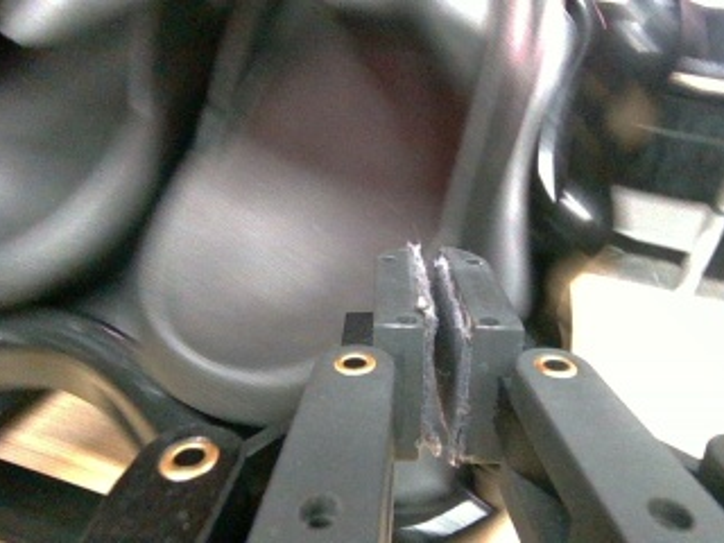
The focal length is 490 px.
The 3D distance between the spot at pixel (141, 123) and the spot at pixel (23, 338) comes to 8 centimetres.
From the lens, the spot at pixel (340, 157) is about 17 centimetres away.
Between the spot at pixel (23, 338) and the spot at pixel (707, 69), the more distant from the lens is the spot at pixel (707, 69).
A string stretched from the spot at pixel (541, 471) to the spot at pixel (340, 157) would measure 13 centimetres.
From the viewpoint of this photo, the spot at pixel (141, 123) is 17 centimetres away.
